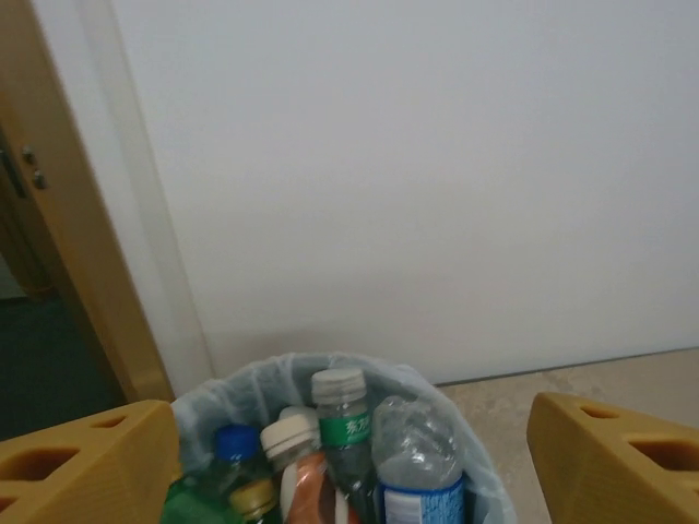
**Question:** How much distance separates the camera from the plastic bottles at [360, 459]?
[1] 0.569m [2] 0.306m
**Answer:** [2]

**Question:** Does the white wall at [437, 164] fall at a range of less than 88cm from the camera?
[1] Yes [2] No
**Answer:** [1]

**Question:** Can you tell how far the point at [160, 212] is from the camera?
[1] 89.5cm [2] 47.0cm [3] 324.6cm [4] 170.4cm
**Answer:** [2]

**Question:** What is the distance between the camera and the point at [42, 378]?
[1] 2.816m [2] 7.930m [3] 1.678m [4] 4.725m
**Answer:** [3]

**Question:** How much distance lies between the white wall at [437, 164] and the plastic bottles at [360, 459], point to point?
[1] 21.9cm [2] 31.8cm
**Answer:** [2]

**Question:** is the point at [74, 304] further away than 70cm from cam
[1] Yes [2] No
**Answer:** [1]

